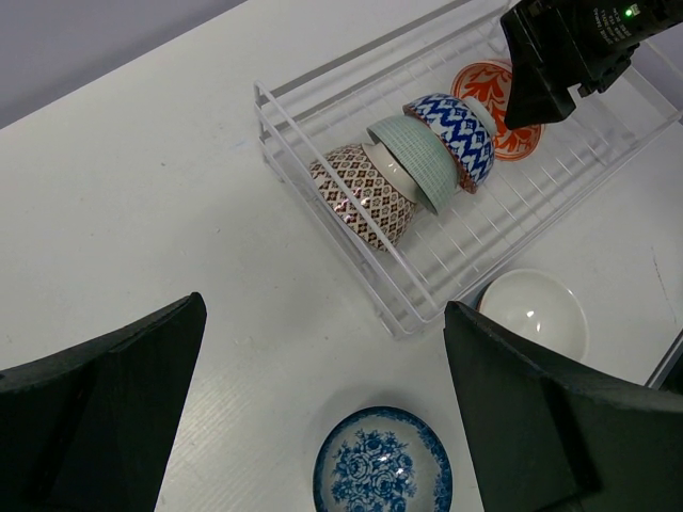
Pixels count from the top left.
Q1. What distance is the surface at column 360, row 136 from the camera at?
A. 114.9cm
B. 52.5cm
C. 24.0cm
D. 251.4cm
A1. B

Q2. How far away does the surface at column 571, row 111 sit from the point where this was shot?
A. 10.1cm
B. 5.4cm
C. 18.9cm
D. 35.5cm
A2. D

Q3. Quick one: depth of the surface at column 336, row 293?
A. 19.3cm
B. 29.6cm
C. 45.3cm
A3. C

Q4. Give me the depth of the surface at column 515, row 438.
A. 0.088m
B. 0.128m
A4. A

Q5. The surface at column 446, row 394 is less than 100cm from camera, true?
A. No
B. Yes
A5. B

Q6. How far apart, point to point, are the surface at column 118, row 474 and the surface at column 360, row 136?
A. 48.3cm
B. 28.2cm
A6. A

